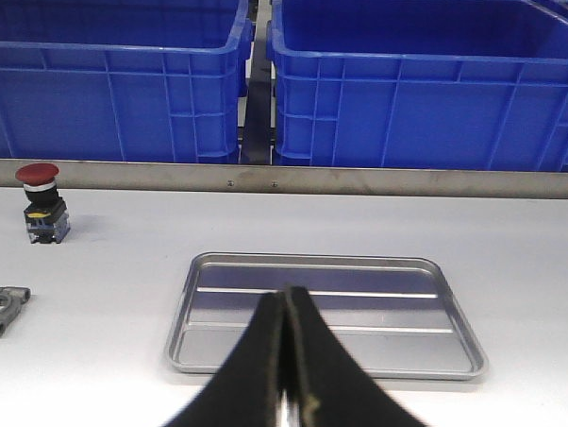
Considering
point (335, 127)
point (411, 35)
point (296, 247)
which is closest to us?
point (296, 247)

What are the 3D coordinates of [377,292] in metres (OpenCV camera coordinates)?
(0.085, 0.071, 0.424)

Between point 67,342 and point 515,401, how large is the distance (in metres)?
0.328

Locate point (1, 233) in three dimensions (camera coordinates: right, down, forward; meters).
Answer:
(-0.301, 0.021, 0.495)

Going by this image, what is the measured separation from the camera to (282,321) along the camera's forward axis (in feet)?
0.314

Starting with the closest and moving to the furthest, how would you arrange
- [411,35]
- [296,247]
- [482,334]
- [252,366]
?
[252,366] → [482,334] → [296,247] → [411,35]

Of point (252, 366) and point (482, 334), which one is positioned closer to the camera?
point (252, 366)

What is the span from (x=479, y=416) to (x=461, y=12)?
676mm

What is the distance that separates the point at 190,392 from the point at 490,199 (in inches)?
17.91

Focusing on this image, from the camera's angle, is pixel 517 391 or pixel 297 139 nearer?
pixel 517 391

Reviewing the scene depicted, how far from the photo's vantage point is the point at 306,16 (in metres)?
0.775

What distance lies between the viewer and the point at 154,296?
0.414 meters

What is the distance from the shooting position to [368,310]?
1.323ft

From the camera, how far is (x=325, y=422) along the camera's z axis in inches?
2.53

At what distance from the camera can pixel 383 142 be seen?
0.584 metres

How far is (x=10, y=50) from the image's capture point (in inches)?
19.90

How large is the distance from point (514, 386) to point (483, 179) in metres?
0.329

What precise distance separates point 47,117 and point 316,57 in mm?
330

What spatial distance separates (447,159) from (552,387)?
325mm

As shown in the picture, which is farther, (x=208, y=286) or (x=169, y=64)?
(x=169, y=64)

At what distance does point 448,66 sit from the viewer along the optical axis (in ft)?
1.708

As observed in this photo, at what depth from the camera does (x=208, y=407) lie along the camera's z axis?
6.9 cm

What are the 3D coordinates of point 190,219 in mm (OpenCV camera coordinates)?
(-109, 7, 536)
